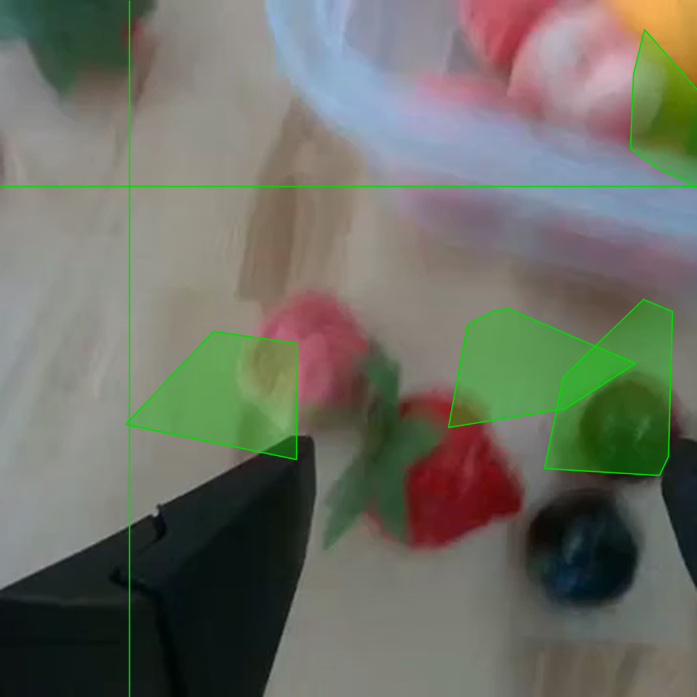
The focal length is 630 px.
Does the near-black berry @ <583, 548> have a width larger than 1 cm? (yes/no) Yes
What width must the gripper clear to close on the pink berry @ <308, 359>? Around 3 cm, I'd say.
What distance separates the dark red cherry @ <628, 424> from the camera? It's roughly 13 cm from the lens.
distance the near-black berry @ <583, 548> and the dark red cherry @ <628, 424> They're about 3 cm apart.
